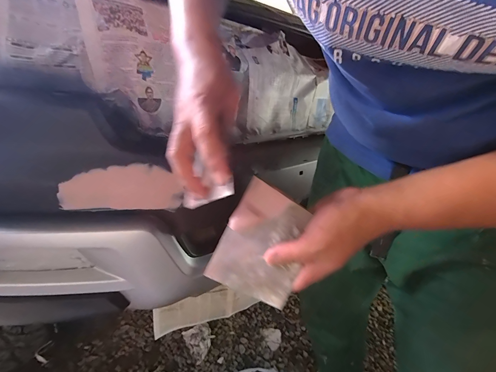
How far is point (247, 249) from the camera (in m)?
0.27
